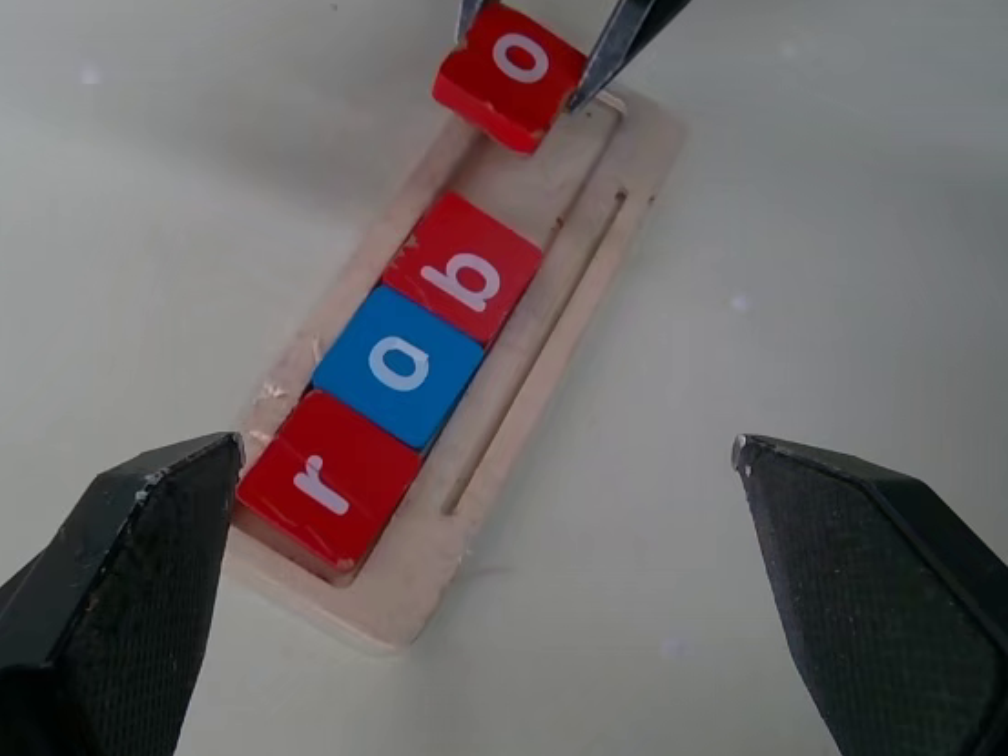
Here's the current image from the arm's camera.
Toward the blue block at pixel [398, 367], the wooden tray at pixel [580, 195] must move in the image in this vertical direction: down.
In this photo, the way the blue block at pixel [398, 367] must go, left or right, to reach the wooden tray at pixel [580, 195] is right.
Going from the blue block at pixel [398, 367] to the red block at pixel [463, 266] in camera left/right, up/down and forward/back terms: 16 millimeters to the right, 25 millimeters up and 9 millimeters forward.
